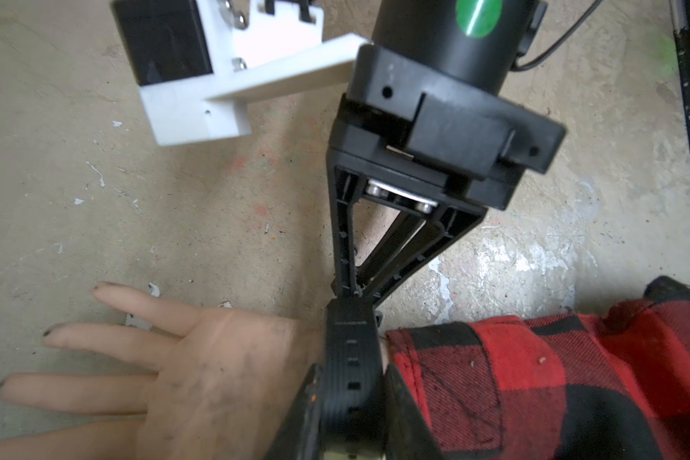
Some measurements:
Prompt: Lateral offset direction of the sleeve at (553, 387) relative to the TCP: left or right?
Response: In this image, the sleeve at (553, 387) sits on the gripper's right.

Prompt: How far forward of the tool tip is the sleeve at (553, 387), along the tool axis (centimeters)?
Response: The sleeve at (553, 387) lies ahead of the gripper tips, along the gripper axis, by 1.2 centimeters.

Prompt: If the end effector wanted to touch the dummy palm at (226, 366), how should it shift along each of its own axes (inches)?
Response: In the end effector's own frame, reaching the dummy palm at (226, 366) takes a move of 2.5 inches to the left, 1.1 inches down and 1.0 inches forward.

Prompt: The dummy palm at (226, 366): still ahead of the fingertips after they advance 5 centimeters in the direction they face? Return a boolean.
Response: False

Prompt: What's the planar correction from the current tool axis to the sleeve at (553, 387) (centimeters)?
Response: To line the gripper up with the sleeve at (553, 387) in its own frame, it should move 8.6 centimeters to the right and 2.1 centimeters down.

